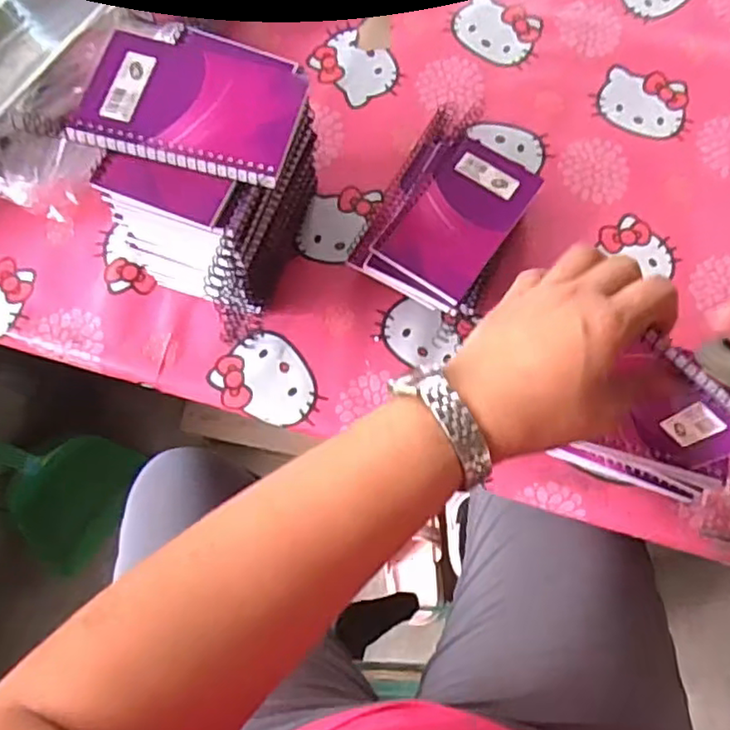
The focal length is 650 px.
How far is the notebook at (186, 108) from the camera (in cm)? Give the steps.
Edges: (92, 75), (298, 126)
Actual span ≈ 13.4 cm
Span in the image = sqrt((298 - 92)^2 + (126 - 75)^2) = 212 px
Depth = focal length * actual span / span in the image = 650 * 13.4 / 212 = 41.1 cm
